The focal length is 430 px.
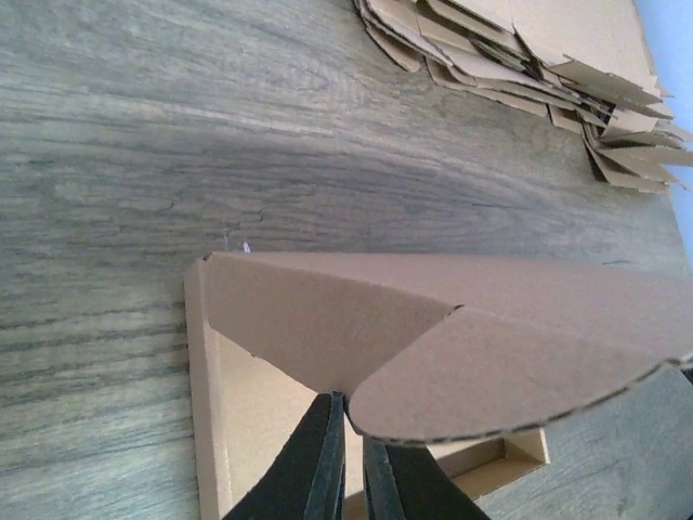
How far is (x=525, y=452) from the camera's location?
0.269 meters

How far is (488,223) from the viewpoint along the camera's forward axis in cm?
33.5

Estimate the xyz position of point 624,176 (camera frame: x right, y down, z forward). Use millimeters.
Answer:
(298, -96, 458)

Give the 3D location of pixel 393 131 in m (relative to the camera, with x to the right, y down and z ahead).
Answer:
(0.030, -0.093, 0.299)

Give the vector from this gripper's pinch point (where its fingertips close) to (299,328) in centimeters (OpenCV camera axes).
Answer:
(-1.6, -1.6, 2.9)

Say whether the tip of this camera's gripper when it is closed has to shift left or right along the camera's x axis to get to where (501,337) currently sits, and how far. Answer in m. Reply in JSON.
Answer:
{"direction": "right", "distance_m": 0.025}

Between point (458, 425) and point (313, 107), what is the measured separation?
0.780 ft

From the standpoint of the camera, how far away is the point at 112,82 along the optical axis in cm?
19.8

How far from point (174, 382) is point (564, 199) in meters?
0.383

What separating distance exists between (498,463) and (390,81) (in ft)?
0.890

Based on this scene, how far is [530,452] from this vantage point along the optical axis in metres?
0.268

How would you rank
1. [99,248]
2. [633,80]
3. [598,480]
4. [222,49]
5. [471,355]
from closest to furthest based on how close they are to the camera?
[471,355], [99,248], [222,49], [598,480], [633,80]

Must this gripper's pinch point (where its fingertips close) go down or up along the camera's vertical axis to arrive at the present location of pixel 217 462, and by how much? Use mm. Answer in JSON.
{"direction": "down", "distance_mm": 44}

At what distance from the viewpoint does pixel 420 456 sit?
0.064m

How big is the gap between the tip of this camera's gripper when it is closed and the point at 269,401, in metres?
0.118

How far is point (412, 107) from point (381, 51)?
1.84 inches

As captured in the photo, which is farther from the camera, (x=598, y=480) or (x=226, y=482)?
(x=598, y=480)

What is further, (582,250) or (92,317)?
(582,250)

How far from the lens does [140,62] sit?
208 mm

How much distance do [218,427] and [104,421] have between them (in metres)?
0.044

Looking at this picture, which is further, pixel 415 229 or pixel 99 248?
pixel 415 229

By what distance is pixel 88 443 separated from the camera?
0.528 ft

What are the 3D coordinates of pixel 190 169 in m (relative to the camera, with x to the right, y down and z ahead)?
(-0.080, -0.047, 0.210)

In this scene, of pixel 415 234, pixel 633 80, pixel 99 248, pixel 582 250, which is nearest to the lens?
pixel 99 248

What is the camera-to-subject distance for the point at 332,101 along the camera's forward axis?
274 mm

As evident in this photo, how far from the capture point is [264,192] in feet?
0.756

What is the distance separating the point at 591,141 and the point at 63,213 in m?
0.493
